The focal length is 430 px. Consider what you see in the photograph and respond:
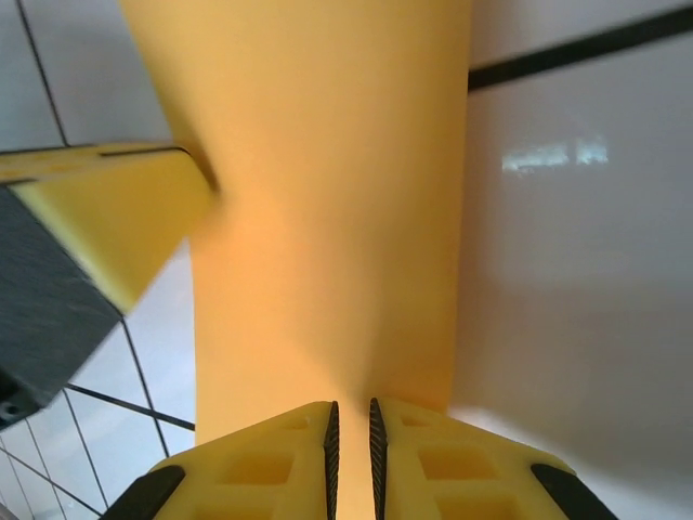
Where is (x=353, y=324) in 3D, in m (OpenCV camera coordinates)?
(0.002, 0.014, 0.103)

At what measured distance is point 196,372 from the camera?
0.156 metres

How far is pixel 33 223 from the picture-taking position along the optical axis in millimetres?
87

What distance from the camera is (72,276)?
9.4cm

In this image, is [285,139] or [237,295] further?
[237,295]

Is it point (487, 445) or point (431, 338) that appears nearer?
point (487, 445)

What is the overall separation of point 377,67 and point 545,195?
40 mm

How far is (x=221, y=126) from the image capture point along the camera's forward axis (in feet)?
0.363

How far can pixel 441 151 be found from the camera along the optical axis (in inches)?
3.22

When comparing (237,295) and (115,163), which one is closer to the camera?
(115,163)

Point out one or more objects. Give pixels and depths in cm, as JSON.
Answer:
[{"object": "orange sheet", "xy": [326, 217], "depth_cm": 9.9}]

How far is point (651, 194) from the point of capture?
6.7 cm

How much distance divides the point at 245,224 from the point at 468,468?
0.259 ft

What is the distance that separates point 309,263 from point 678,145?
0.075m

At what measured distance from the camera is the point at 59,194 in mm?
87

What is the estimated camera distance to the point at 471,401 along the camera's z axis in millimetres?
97

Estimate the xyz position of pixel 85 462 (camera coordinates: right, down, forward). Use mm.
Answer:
(-165, 125, 268)

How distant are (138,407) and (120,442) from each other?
1.70 inches
